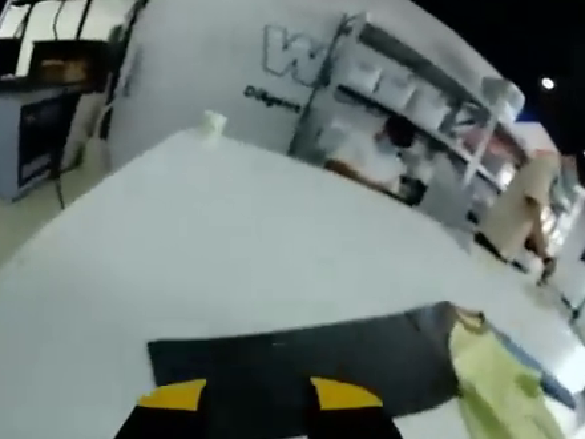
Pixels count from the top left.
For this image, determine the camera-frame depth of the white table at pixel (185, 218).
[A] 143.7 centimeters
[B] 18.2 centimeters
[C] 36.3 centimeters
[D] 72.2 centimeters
C

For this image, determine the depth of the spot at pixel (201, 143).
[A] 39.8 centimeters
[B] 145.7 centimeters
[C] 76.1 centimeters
C

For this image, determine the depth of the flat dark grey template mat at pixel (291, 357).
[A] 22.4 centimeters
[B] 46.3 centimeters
A

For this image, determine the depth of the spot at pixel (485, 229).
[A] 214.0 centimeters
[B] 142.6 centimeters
B

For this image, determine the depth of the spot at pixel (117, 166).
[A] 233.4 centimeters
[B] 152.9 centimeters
A

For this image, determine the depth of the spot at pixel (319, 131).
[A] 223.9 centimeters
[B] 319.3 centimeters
A

